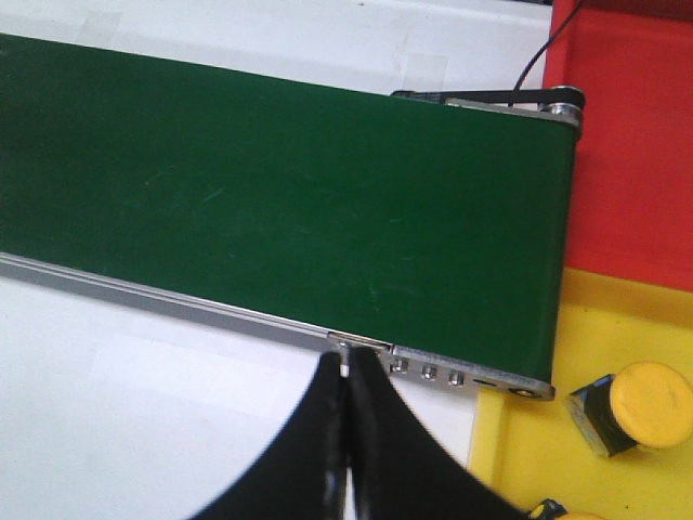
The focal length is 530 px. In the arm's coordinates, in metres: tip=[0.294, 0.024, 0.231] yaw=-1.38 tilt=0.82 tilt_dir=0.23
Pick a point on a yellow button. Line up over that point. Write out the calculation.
Yellow button: pixel (651, 395)
Spot straight below the gripper: (371, 456)
Error right in the picture ≈ 0.128 m
Error up in the picture ≈ 0.022 m
Picture right, in the arm's axes = (cos(yaw), sin(yaw)) = (cos(-1.38), sin(-1.38)) = (0.190, -0.982)
Picture up, in the arm's axes = (-sin(yaw), cos(yaw)) = (0.982, 0.190)
Move = error right × picture right + error up × picture up = 0.128 × (0.190, -0.982) + 0.022 × (0.982, 0.190) = (0.046, -0.122) m
Goal = tip + move = (0.294, 0.024) + (0.046, -0.122) = (0.340, -0.098) m
Distance to move = √(0.046² + (-0.122)²) = 0.130 m
Lined up before the move (within 0.02 m)? 0.130 ≥ 0.02, so no
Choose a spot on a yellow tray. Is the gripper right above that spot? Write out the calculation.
Yellow tray: pixel (533, 455)
Spot straight below the gripper: (371, 456)
Error right in the picture ≈ 0.091 m
Error up in the picture ≈ 0.004 m
Picture right, in the arm's axes = (cos(yaw), sin(yaw)) = (cos(-1.38), sin(-1.38)) = (0.190, -0.982)
Picture up, in the arm's axes = (-sin(yaw), cos(yaw)) = (0.982, 0.190)
Move = error right × picture right + error up × picture up = 0.091 × (0.190, -0.982) + 0.004 × (0.982, 0.190) = (0.021, -0.089) m
Goal = tip + move = (0.294, 0.024) + (0.021, -0.089) = (0.315, -0.065) m
Distance to move = √(0.021² + (-0.089)²) = 0.091 m
Lined up (within 0.02 m)? 0.091 ≥ 0.02, so no
